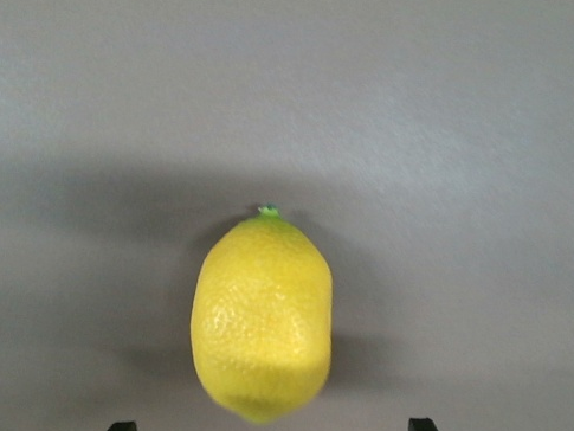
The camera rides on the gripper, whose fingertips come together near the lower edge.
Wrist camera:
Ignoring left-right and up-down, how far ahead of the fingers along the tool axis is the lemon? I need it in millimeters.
9 mm

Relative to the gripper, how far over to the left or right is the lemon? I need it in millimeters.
5 mm left

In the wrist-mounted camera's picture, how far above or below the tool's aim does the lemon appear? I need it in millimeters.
39 mm up

